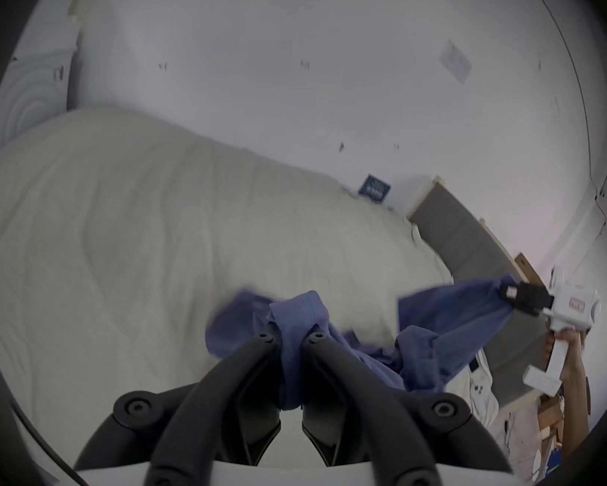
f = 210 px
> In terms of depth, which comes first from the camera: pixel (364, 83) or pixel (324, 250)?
pixel (324, 250)
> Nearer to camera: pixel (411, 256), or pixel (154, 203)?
pixel (154, 203)
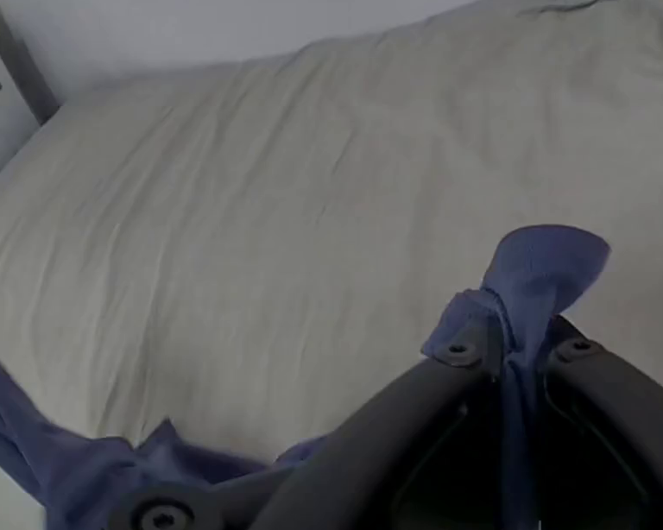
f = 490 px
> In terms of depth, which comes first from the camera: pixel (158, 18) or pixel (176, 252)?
pixel (176, 252)
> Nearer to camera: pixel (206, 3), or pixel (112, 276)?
pixel (112, 276)
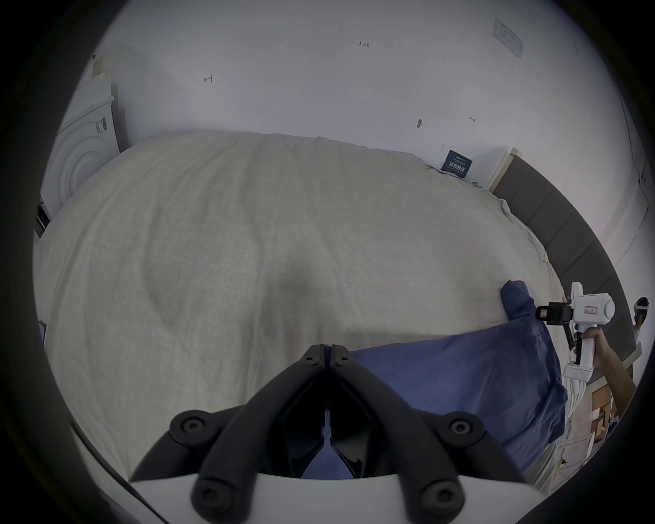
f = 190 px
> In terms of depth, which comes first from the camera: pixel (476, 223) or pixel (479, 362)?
pixel (479, 362)
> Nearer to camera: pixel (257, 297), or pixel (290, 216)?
pixel (257, 297)
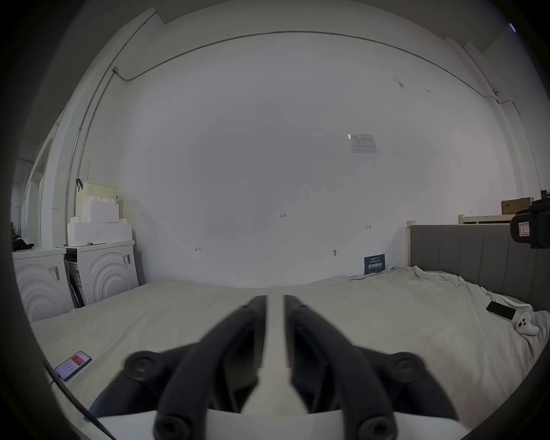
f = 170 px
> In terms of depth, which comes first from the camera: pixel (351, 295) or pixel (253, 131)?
pixel (351, 295)
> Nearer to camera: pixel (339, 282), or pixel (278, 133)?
pixel (339, 282)
